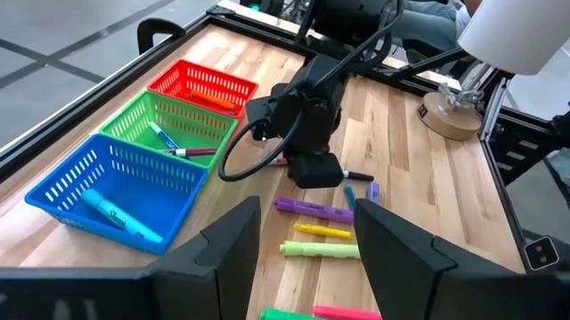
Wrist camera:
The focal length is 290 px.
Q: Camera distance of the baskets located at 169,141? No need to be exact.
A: approximately 44 cm
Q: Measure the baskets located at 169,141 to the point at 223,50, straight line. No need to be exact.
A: approximately 34 cm
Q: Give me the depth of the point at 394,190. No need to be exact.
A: approximately 50 cm
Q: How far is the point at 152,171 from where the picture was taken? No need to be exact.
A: approximately 38 cm
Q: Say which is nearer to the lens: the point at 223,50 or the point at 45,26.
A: the point at 223,50
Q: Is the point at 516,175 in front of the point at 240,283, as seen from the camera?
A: no
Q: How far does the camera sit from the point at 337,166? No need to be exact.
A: approximately 38 cm
